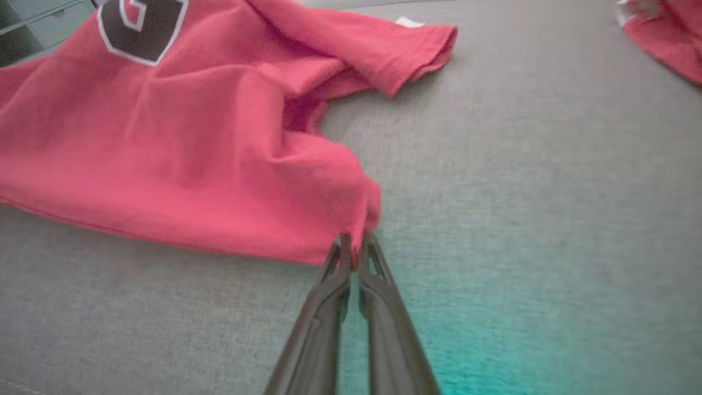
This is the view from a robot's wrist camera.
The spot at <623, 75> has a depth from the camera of 0.16 m.
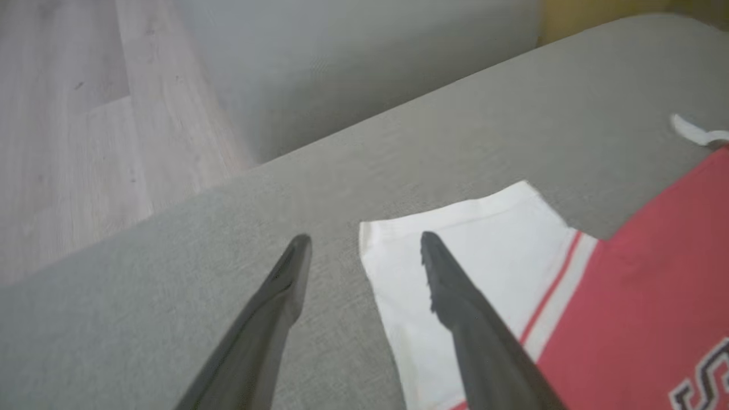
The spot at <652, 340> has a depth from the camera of 0.15 m.
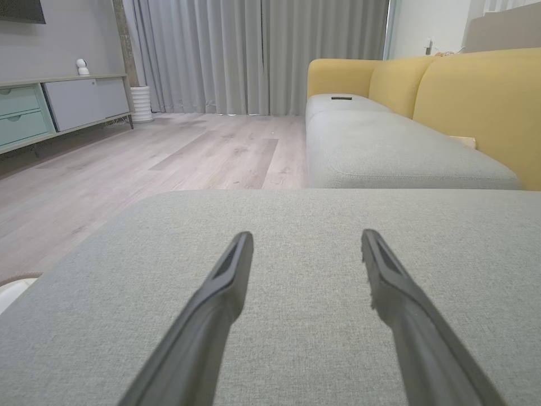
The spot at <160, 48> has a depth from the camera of 3.67 m.
